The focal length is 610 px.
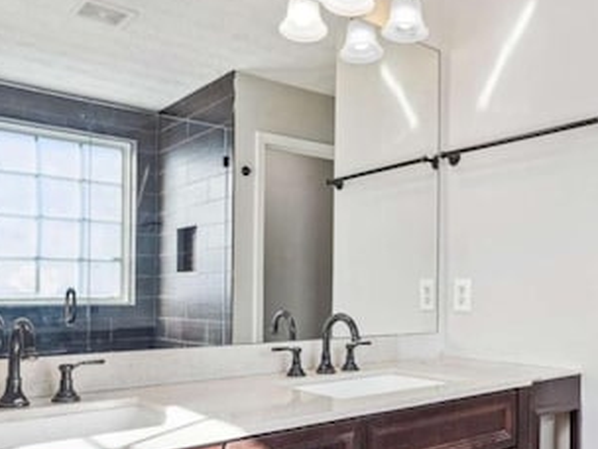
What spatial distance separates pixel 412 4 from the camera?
83.1 inches

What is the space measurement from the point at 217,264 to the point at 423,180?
954mm

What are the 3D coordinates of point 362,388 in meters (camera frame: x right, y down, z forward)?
(0.20, 0.52, 1.88)

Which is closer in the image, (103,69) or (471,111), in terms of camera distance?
(103,69)

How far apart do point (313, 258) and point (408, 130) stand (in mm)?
677

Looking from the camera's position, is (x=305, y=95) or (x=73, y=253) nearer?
(x=73, y=253)

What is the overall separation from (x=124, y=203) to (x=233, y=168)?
0.38 metres

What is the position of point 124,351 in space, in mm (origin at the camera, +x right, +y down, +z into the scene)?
(-461, 346, 1676)

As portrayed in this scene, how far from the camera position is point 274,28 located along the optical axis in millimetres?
2114

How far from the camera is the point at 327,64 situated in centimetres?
224

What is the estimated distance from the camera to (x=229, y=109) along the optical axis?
2022 mm

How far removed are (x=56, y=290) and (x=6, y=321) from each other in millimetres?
136

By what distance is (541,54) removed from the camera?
6.88ft

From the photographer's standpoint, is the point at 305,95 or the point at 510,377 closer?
the point at 510,377

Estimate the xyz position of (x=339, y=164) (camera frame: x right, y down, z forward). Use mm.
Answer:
(156, -213, 2282)

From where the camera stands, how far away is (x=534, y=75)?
2.11m

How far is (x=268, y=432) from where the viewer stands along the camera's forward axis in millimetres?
1226

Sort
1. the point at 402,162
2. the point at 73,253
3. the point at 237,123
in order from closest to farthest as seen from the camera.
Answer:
the point at 73,253
the point at 237,123
the point at 402,162

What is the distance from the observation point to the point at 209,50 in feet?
6.52

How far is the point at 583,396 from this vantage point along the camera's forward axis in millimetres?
1824

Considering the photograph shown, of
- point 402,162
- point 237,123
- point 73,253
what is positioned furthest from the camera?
point 402,162

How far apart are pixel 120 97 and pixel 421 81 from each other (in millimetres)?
1195

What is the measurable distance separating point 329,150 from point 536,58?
782 mm
